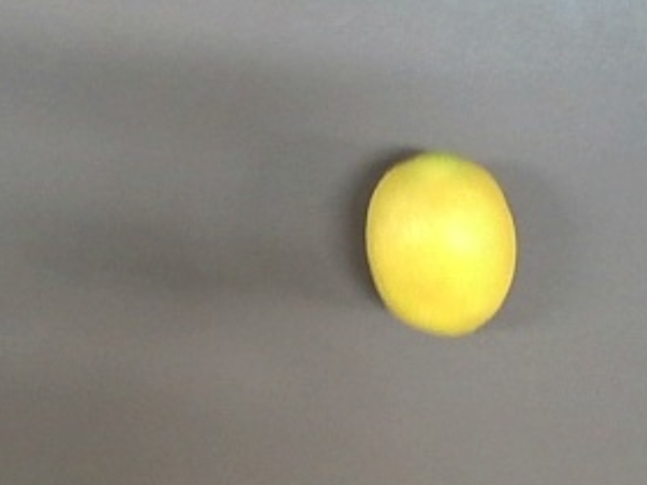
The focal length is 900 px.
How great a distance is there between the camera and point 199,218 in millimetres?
421

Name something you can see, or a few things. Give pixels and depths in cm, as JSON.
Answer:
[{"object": "lemon", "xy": [442, 245], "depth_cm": 36.8}]

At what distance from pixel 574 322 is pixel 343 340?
0.349 ft

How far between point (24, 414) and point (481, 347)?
232 mm

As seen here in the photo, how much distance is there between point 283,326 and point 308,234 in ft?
0.15

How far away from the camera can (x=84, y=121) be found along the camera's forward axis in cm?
41.4

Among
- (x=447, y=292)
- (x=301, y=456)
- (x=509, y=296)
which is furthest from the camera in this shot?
(x=301, y=456)

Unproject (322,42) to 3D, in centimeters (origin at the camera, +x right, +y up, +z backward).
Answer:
(-0.1, 8.9, -39.5)

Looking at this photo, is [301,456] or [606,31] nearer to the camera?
[606,31]

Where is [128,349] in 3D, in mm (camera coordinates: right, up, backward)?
(-97, -53, -441)

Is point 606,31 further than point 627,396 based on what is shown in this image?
No

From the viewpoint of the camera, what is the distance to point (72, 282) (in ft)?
1.43

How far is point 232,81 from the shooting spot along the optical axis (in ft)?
1.32

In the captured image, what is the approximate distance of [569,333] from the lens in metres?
0.42

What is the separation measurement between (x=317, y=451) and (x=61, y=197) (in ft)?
0.58

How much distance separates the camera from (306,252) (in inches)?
16.55

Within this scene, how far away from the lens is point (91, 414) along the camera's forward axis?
1.480ft

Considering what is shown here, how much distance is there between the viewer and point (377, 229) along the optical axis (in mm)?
384
